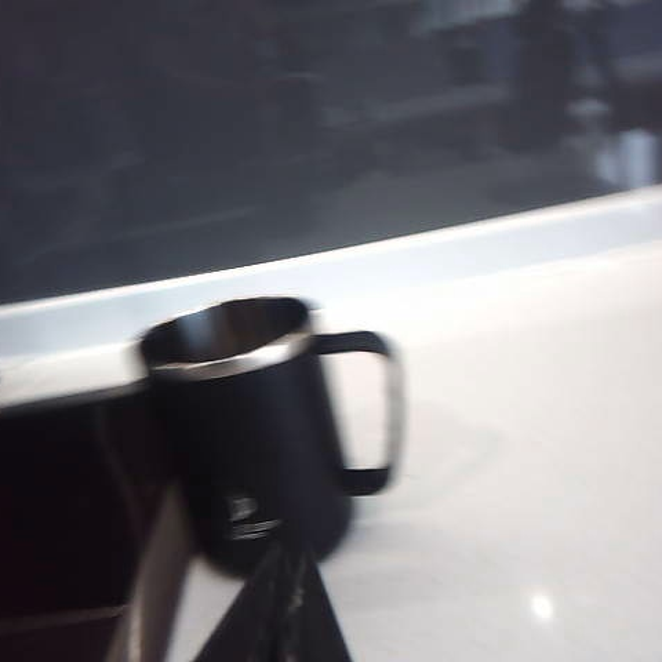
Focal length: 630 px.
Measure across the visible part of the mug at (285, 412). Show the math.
Actual span ≈ 12.4 cm
Edges: (248, 298), (330, 550)
Span in the image = sqrt((330 - 248)^2 + (550 - 298)^2) = 265 px
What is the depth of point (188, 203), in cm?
60.1
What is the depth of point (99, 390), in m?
0.504
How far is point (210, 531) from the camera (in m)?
0.274
